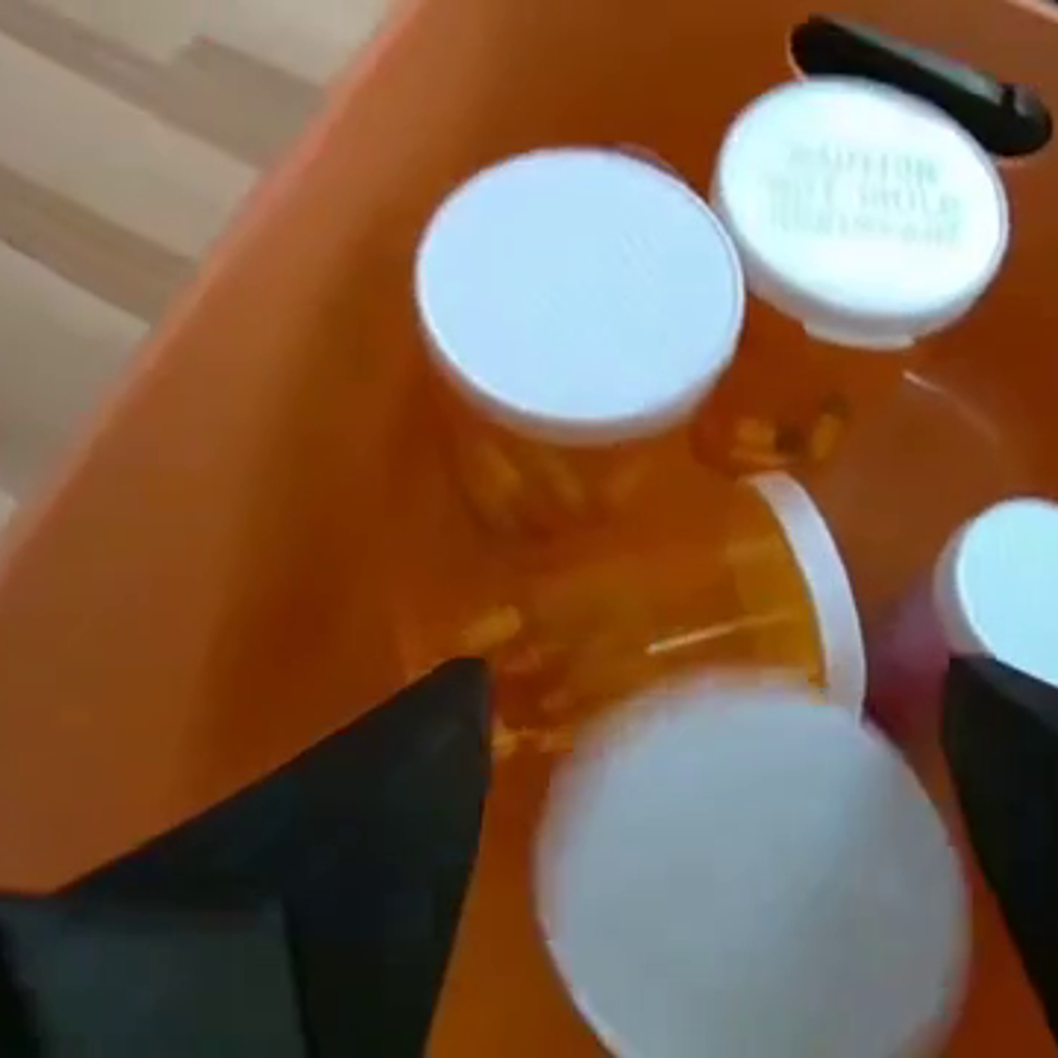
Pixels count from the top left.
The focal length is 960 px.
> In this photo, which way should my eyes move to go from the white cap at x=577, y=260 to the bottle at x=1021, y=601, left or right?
Right
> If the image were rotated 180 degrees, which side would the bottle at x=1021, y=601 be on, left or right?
Left
